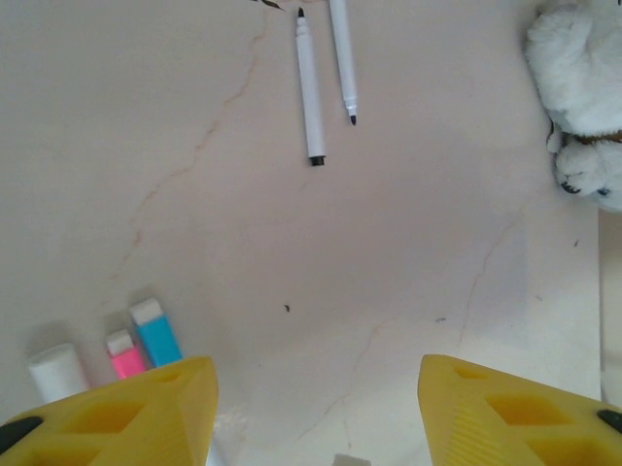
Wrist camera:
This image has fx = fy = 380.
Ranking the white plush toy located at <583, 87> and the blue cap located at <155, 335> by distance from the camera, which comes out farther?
the white plush toy
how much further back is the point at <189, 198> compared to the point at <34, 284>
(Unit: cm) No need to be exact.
3 centimeters
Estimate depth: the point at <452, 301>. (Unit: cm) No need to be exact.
31 centimeters
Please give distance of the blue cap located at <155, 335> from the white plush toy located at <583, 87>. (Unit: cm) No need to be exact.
41 centimeters
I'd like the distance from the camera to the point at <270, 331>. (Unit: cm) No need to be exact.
21 centimeters
